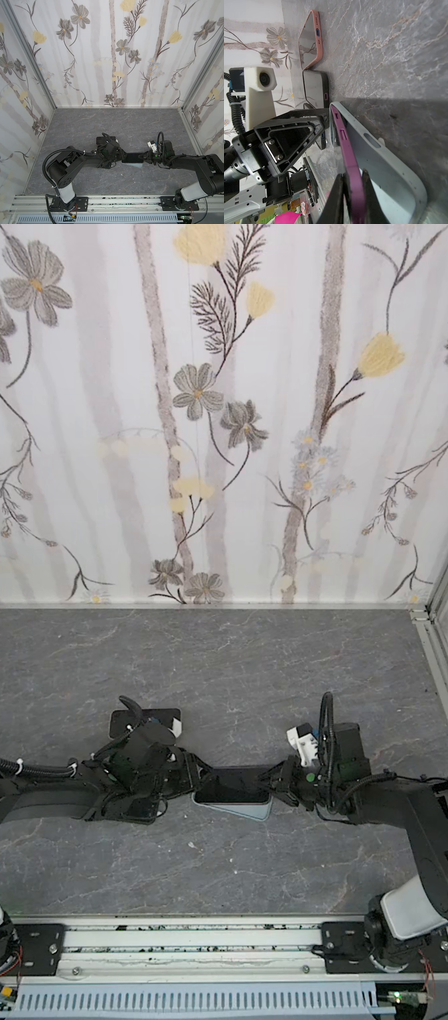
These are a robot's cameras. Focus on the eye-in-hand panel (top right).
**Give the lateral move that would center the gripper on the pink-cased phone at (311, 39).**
Just about 7.2 cm left.

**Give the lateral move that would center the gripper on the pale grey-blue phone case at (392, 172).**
Just about 3.0 cm right.

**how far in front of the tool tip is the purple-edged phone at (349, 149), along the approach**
I'd say 0.6 cm.

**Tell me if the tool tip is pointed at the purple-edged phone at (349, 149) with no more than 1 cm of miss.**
no

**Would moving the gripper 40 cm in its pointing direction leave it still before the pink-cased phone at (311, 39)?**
no

